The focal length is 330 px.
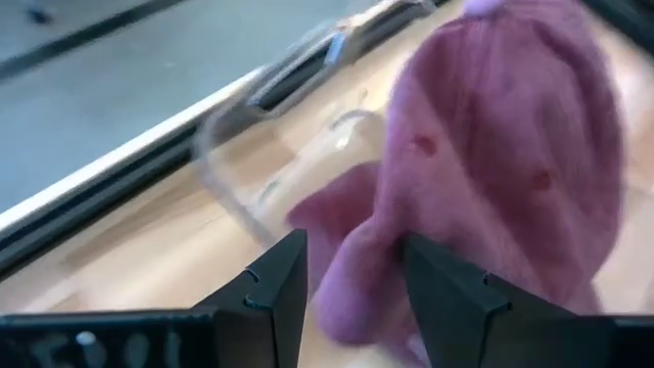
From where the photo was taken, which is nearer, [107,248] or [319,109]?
[107,248]

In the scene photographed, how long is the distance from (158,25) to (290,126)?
1.375 m

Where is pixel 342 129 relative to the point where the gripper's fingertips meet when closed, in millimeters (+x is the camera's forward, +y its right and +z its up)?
(169, 1, 68)

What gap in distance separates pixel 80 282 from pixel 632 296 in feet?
1.335

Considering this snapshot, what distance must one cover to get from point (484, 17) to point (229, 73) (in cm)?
127.8

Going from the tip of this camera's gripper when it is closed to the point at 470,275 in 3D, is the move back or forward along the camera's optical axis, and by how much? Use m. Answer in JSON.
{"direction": "back", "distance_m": 0.035}

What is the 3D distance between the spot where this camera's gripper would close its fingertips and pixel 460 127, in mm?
59

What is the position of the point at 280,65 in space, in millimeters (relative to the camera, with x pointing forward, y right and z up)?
(280, -42, 103)

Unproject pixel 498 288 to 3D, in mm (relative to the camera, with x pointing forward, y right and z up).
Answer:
(69, 35, -21)

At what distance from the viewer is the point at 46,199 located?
0.714 ft

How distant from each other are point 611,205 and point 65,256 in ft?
0.999

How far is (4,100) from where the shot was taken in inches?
44.16

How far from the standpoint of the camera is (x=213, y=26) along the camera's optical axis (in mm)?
1347

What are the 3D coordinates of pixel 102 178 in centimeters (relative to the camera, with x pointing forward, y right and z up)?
(22.7, -15.7, 0.6)

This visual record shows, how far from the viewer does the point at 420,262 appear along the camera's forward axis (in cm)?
9.0

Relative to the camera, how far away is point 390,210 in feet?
0.336

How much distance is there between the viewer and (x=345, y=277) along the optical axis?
0.341ft

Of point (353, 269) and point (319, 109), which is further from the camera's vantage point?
point (319, 109)

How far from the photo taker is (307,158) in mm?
264

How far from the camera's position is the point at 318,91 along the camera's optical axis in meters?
0.290

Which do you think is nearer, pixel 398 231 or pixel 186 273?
pixel 398 231

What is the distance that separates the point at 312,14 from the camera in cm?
144.2

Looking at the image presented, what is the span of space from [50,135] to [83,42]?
1.345 feet

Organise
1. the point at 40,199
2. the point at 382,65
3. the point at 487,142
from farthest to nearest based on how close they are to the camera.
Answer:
the point at 382,65 → the point at 40,199 → the point at 487,142

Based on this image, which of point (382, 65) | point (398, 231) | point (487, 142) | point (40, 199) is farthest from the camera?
point (382, 65)

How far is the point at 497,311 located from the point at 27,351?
6.8 cm

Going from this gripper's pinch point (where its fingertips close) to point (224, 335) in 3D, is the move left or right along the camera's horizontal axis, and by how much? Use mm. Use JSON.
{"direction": "left", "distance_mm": 22}
